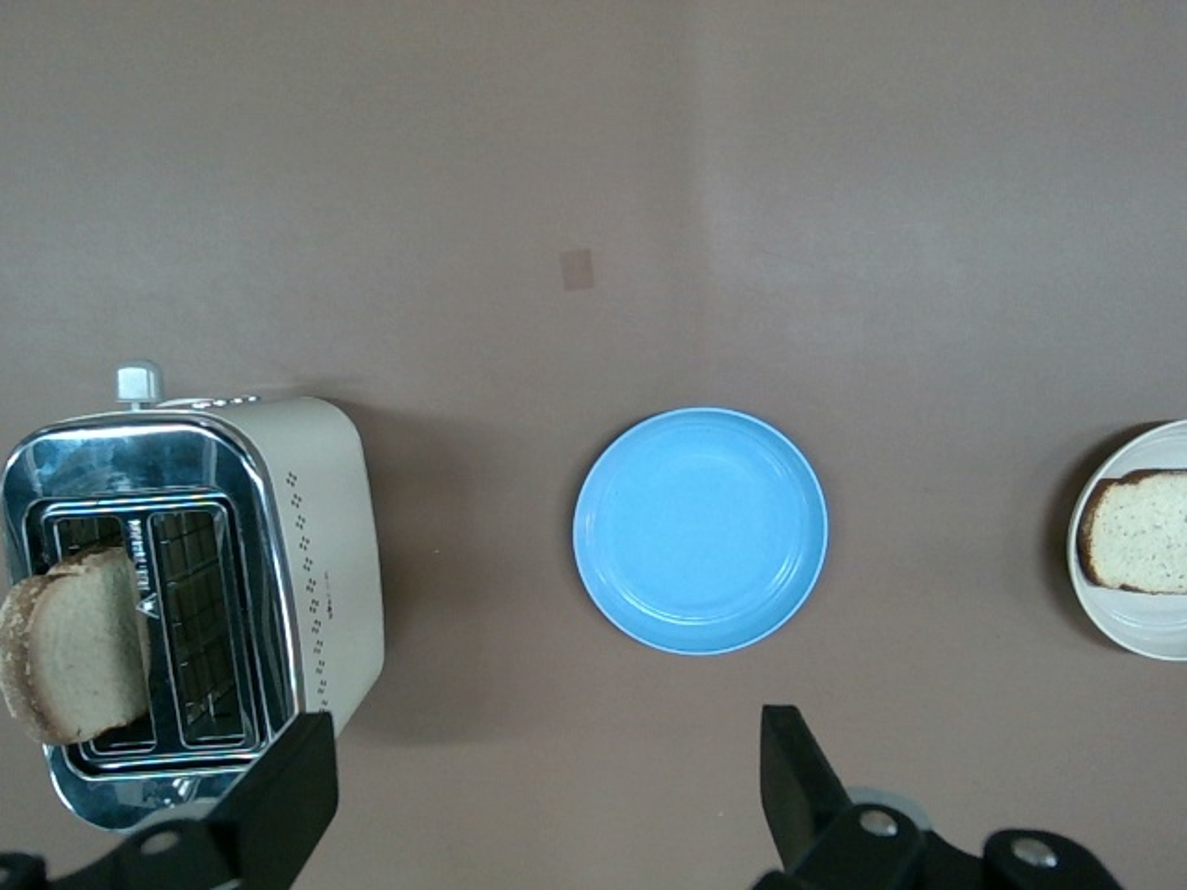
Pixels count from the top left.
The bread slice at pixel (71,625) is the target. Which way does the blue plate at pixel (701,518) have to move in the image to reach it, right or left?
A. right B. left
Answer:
B
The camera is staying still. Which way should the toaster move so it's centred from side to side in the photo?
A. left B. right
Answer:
B
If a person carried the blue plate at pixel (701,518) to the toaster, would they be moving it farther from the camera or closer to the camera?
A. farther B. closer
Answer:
B
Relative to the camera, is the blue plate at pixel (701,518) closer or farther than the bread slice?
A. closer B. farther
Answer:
B
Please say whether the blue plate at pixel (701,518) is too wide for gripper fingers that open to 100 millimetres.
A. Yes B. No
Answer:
A
